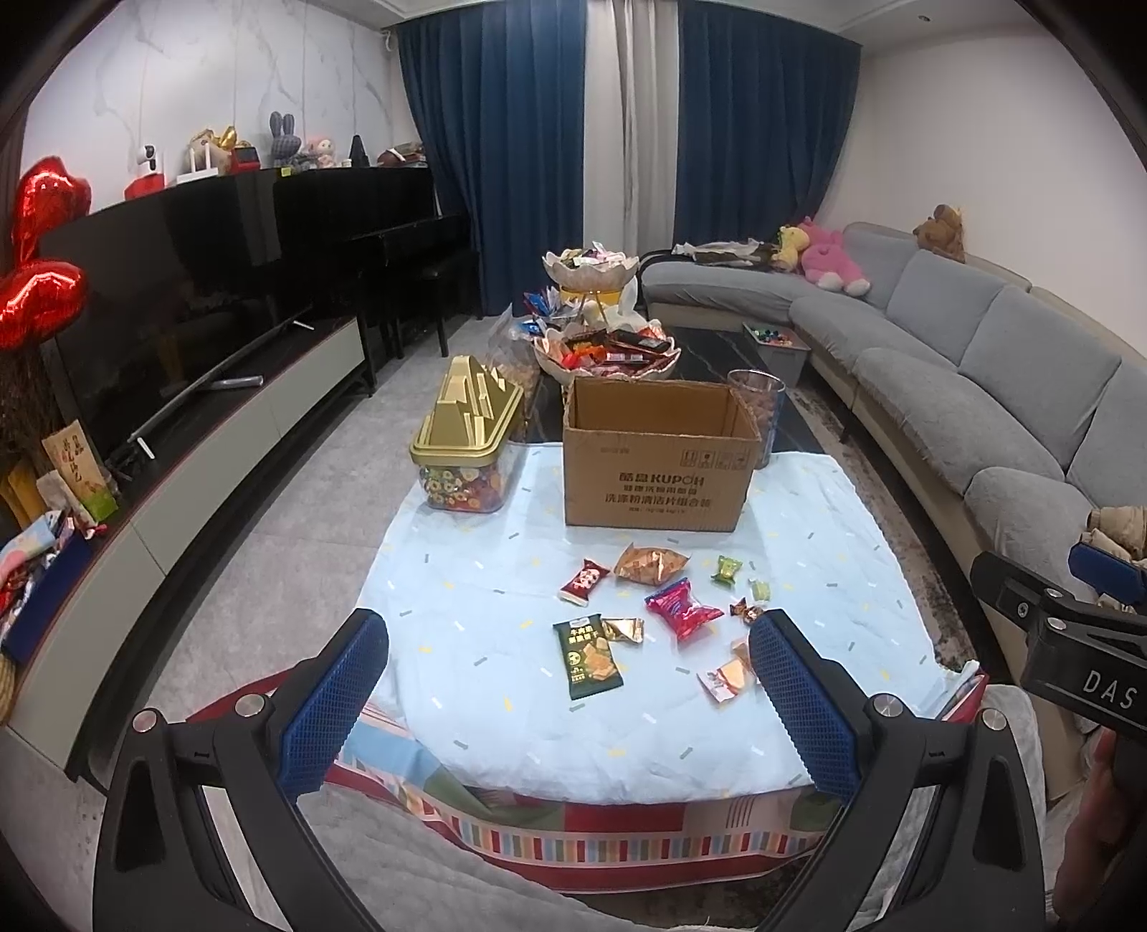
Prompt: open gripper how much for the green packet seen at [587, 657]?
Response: approx. 1.9 inches

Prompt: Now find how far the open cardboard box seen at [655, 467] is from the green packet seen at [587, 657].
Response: approx. 9.0 inches

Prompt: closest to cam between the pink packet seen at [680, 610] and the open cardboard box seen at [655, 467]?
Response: the pink packet

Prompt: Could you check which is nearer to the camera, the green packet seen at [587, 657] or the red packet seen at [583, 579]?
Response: the green packet

